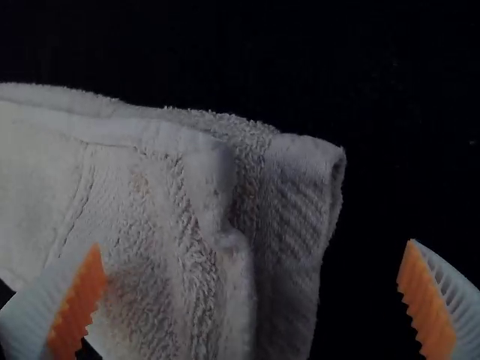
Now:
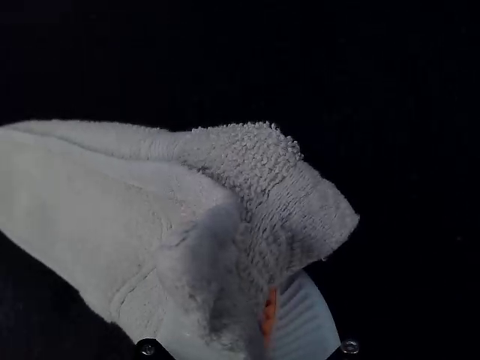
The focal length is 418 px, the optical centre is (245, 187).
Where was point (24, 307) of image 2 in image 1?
out of view
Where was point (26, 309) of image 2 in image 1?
out of view
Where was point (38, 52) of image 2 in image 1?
out of view
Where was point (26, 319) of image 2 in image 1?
out of view
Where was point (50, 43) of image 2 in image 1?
out of view
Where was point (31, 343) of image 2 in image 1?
out of view
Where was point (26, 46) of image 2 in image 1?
out of view
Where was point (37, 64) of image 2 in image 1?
out of view
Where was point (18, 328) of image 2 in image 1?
out of view
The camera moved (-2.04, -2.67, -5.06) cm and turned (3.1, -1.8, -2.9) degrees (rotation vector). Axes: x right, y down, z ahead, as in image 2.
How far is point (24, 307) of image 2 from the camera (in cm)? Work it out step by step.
In image 1: out of view, so can't triangulate
Estimated depth ≈ 27.2 cm
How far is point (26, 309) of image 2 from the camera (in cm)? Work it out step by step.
In image 1: out of view, so can't triangulate
Estimated depth ≈ 27.0 cm
